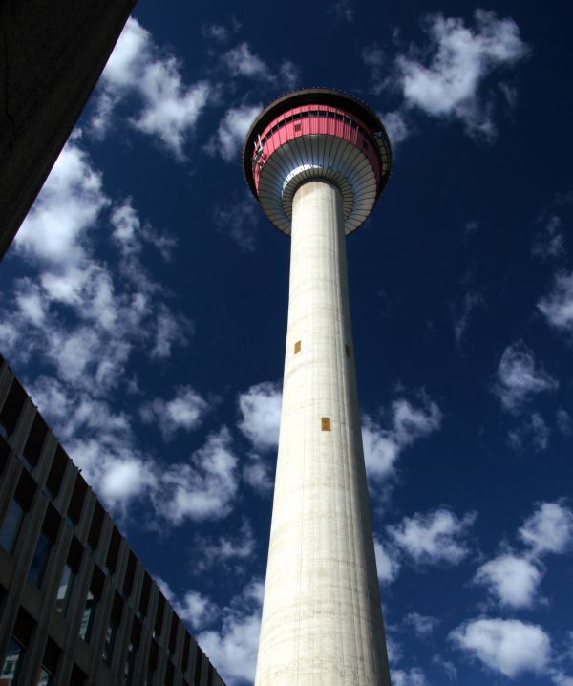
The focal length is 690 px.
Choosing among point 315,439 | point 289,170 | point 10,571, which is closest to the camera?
point 10,571

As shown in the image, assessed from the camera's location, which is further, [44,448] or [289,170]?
[289,170]

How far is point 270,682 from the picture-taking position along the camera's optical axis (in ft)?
94.4

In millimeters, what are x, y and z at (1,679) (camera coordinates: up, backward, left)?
(-12685, -26141, 10742)

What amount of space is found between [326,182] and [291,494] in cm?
3045

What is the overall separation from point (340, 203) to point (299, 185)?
4.07m

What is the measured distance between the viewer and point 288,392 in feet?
132

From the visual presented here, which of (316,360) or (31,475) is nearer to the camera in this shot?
(31,475)

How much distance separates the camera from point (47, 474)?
102 ft

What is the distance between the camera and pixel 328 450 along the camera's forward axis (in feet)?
117

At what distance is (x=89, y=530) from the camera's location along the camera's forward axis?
113ft

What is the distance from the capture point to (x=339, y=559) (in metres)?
31.4

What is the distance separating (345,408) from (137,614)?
53.7 feet

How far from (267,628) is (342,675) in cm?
443

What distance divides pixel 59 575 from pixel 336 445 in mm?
14574

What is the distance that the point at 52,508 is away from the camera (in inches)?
1220

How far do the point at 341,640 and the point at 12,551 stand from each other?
1378 centimetres

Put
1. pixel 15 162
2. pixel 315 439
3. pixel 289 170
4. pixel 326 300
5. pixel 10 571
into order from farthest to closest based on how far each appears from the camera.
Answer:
1. pixel 289 170
2. pixel 326 300
3. pixel 315 439
4. pixel 10 571
5. pixel 15 162

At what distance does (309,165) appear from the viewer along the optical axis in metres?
57.2

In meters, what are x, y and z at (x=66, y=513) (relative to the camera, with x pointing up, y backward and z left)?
(-7.92, -32.25, 10.23)

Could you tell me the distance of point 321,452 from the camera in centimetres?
3556

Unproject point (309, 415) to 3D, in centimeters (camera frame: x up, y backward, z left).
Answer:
(-390, -3756, -127)
